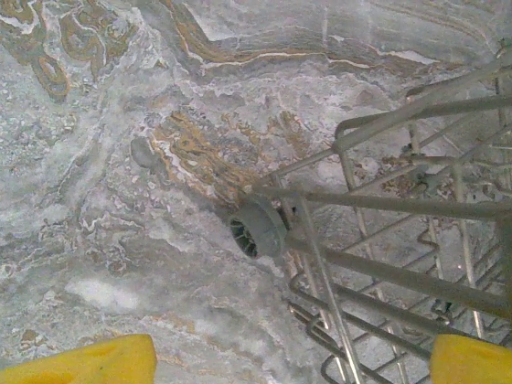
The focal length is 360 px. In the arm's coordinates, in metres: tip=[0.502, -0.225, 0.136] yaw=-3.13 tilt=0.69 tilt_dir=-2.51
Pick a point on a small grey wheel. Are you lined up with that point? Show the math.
Small grey wheel: pixel (258, 228)
Where the gripper would land if lowered straight down: (171, 275)
Gap right in the picture ~ 0.034 m
Gap up in the picture ~ 0.026 m
Picture right, in the arm's axes = (cos(yaw), sin(yaw)) = (cos(-3.13), sin(-3.13)) = (-1.000, -0.012)
Picture up, in the arm's axes = (-sin(yaw), cos(yaw)) = (0.012, -1.000)
Move = gap right * picture right + gap up * picture up = 0.034 * (-1.000, -0.012) + 0.026 * (0.012, -1.000) = (-0.034, -0.026) m
Target = tip + move = (0.502, -0.225) + (-0.034, -0.026) = (0.468, -0.251) m
Length of the move = sqrt((-0.034)**2 + (-0.026)**2) = 0.043 m
Lined up (within 0.02 m)? 0.043 >= 0.02, so no
